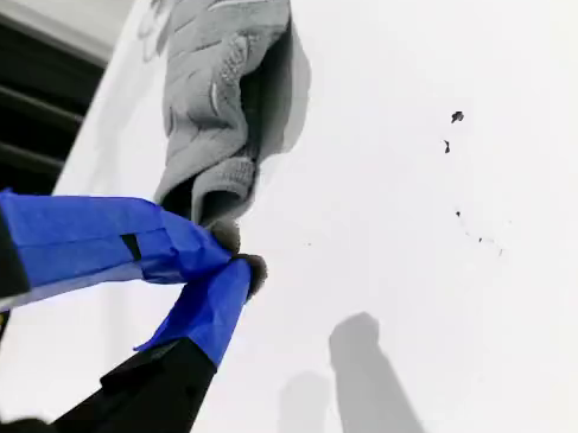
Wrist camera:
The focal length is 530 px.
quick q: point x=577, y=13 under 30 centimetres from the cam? yes
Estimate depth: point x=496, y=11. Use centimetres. 14.8 centimetres
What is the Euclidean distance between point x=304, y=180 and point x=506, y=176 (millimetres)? 88 millimetres
